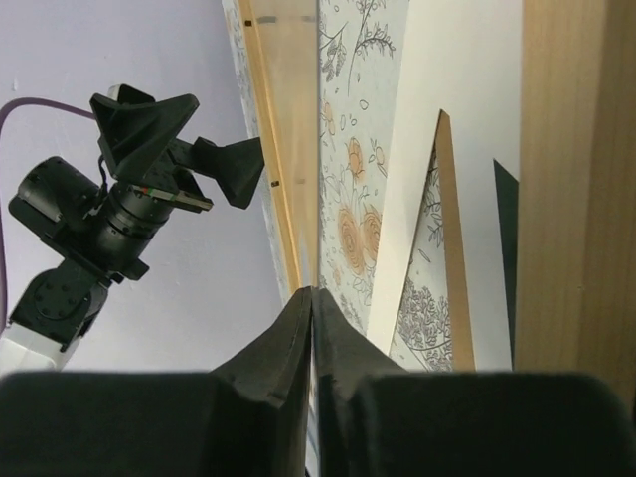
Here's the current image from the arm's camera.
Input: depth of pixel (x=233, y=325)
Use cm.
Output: 70.7 cm.
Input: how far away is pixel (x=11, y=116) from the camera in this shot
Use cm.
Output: 54.6 cm.
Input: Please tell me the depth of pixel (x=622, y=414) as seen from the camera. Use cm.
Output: 3.1 cm.
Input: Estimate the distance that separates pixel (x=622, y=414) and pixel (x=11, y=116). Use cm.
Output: 68.3 cm.
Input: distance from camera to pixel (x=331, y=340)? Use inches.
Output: 3.7 in.
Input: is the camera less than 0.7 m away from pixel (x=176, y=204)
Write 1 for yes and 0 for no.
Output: 1
